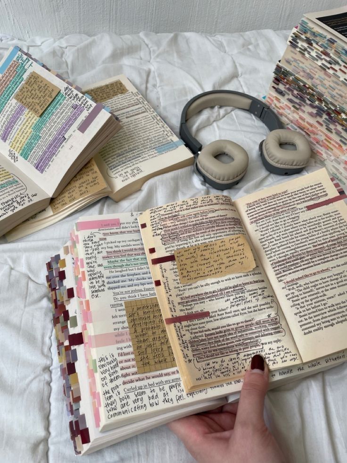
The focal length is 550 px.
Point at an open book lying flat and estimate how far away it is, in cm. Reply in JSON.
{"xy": [116, 155], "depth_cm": 66.2}
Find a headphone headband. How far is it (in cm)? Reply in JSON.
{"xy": [225, 101], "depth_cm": 73.7}
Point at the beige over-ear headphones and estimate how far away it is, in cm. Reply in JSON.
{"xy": [271, 148], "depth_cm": 65.6}
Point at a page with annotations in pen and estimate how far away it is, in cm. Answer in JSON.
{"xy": [114, 329], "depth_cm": 51.1}
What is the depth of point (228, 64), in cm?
79.5
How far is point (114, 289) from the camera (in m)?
0.532
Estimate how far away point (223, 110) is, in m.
0.740
